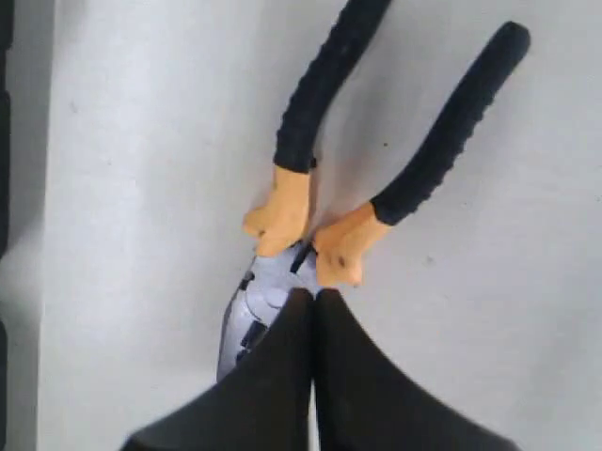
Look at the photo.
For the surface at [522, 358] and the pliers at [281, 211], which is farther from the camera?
the surface at [522, 358]
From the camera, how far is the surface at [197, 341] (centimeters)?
17.6 centimeters
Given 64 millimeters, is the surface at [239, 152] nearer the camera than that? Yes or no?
no
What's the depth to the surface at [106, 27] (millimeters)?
141 millimeters
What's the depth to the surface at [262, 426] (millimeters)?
58 millimeters
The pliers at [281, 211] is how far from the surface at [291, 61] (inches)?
1.9 inches
